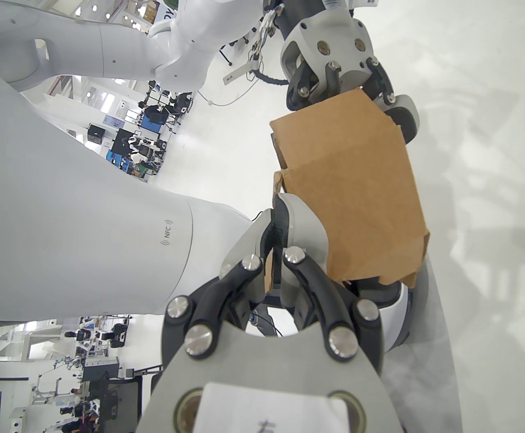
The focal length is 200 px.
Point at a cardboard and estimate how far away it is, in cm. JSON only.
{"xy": [343, 157], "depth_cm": 12.2}
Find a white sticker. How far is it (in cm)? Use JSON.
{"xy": [227, 408], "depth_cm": 4.4}
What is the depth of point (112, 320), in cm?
368.1
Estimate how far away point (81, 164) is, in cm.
22.7
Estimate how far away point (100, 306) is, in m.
0.23
